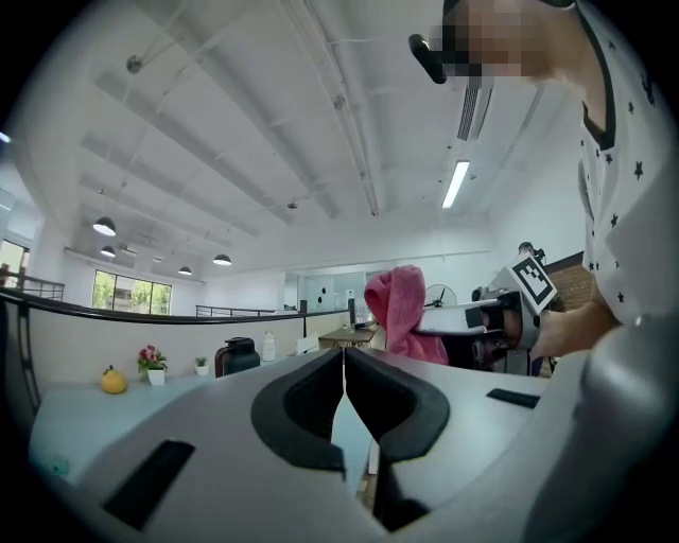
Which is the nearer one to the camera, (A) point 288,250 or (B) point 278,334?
(B) point 278,334

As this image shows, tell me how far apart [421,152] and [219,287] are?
24.179 ft

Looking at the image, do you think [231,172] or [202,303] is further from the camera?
[202,303]

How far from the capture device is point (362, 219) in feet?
13.741

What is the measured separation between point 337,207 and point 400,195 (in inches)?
63.49

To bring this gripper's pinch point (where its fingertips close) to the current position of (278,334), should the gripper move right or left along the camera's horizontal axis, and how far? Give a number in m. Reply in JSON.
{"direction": "left", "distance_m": 0.498}

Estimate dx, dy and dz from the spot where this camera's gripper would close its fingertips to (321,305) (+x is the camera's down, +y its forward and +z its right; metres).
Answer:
(1.331, 5.734, -0.699)

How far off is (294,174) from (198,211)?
119.55 inches

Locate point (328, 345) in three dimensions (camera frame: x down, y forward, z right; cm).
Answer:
(90.0, 177.4, -14.3)

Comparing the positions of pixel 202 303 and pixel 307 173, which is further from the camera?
pixel 202 303

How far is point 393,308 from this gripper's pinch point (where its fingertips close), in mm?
61

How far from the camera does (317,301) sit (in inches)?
233.39

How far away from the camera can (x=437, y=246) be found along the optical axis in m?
3.431

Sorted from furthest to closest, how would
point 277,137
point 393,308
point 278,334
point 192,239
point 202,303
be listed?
point 202,303 → point 192,239 → point 277,137 → point 278,334 → point 393,308

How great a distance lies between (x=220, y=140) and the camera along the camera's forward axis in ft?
6.278

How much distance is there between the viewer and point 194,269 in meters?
5.379

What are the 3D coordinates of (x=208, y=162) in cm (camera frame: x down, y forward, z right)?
(-200.9, 217.5, -249.3)

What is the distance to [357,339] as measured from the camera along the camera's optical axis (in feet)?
5.579

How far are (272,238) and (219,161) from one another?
2.875 metres

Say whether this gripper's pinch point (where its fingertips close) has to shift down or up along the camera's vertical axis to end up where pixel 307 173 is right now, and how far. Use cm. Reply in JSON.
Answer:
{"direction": "up", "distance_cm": 198.3}

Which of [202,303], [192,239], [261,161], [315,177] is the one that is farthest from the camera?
[202,303]

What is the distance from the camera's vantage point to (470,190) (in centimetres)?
259.9

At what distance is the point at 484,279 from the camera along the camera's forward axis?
9.669ft

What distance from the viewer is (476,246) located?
10.218ft

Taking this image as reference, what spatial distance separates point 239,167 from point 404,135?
3.098 meters

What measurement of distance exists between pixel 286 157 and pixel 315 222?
233.5cm

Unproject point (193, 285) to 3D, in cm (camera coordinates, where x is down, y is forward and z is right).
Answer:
(72.9, 542.7, -628.8)
